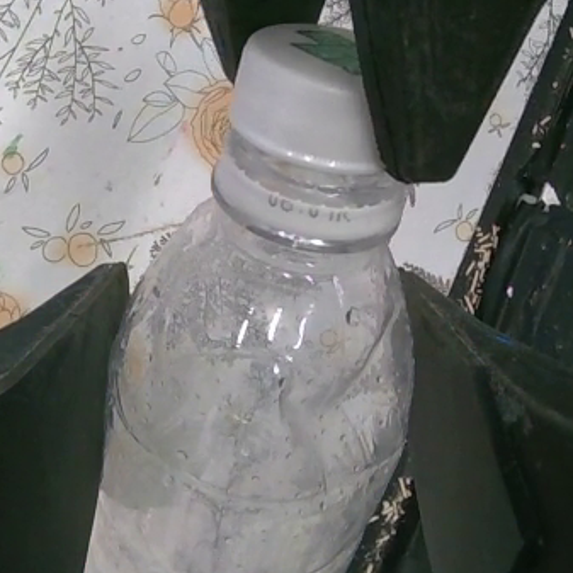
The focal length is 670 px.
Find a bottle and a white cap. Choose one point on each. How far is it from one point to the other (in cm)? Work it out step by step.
Bottle: at (262, 371), depth ≈ 10.7 cm
White cap: at (300, 107), depth ≈ 9.4 cm
Gap across the image ≈ 4.1 cm
Depth gap = 10.7 - 9.4 = 1.3 cm
Total distance = √(gap across the image² + depth gap²) = √(4.1² + 1.3²) = 4.3 cm
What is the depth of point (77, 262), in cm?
25.0
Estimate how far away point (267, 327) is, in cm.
10.7
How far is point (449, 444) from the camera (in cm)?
10.4
